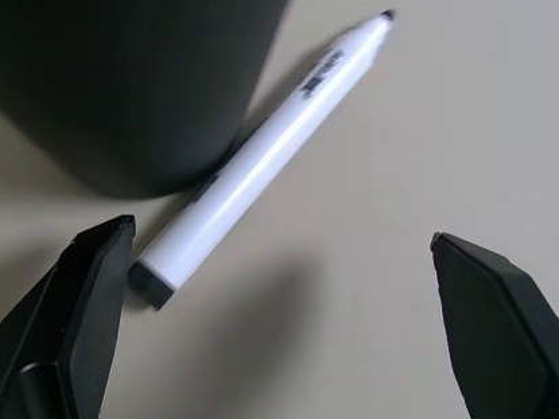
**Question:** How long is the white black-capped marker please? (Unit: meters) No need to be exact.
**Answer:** 0.12 m

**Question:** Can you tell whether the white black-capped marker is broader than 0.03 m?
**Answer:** no

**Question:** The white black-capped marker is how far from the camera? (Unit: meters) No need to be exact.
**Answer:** 0.16 m

